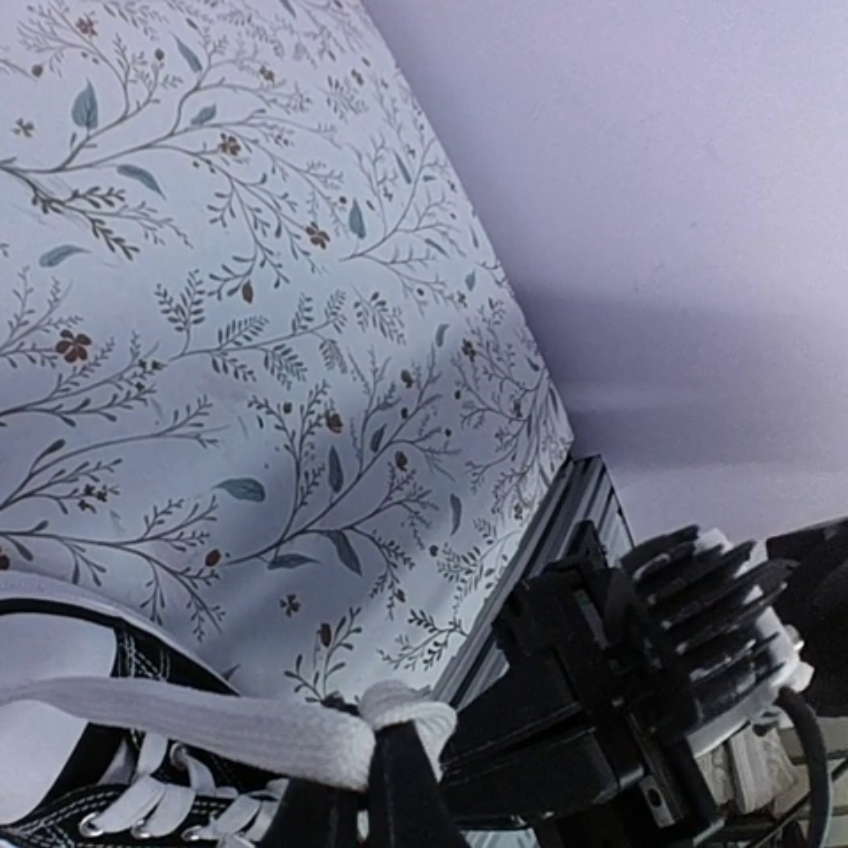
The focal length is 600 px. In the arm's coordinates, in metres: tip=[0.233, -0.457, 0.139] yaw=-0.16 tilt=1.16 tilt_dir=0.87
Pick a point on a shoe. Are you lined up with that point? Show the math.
Shoe: at (45, 666)
Going straight down, the gripper lands at: (60, 684)
Offset right in the picture ≈ -0.020 m
Offset up in the picture ≈ 0.005 m
Picture right, in the arm's axes = (cos(yaw), sin(yaw)) = (cos(-0.16), sin(-0.16)) = (0.987, -0.159)
Picture up, in the arm's axes = (-sin(yaw), cos(yaw)) = (0.159, 0.987)
Move = offset right · picture right + offset up · picture up = -0.020 · (0.987, -0.159) + 0.005 · (0.159, 0.987) = (-0.019, 0.008) m
New position = tip + move = (0.233, -0.457) + (-0.019, 0.008) = (0.214, -0.449) m
Distance to move = √((-0.019)² + 0.008²) = 0.021 m
Lined up (within 0.02 m)? 0.021 ≥ 0.02, so no
